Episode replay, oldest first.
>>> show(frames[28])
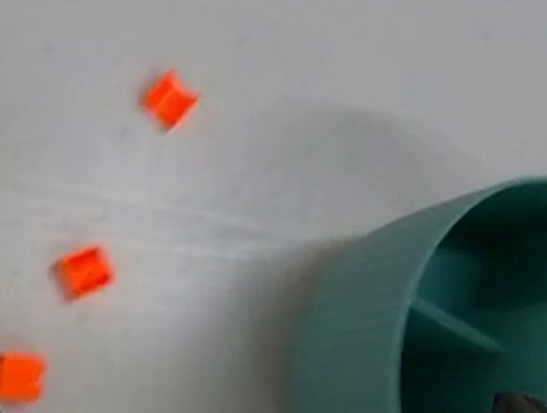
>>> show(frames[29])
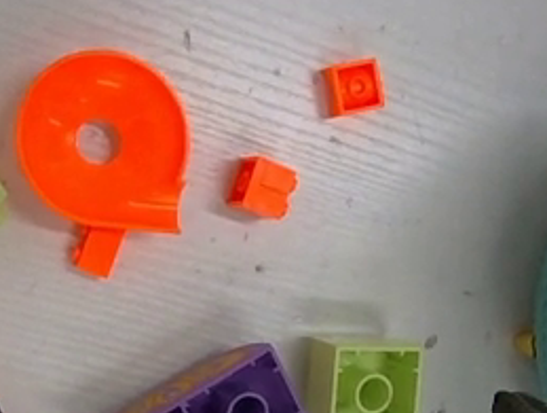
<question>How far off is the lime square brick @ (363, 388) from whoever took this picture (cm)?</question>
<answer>26.6</answer>
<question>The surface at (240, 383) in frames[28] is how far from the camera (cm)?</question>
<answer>32.7</answer>
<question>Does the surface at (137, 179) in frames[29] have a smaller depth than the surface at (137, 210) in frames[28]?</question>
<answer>Yep.</answer>
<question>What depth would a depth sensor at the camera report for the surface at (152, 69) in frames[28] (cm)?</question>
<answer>33.9</answer>
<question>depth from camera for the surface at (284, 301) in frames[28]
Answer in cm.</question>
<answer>34.4</answer>
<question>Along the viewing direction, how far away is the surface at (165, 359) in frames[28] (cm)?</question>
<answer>31.6</answer>
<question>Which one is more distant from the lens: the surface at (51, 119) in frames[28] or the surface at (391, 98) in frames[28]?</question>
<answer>surface at (391, 98) in frames[28]</answer>
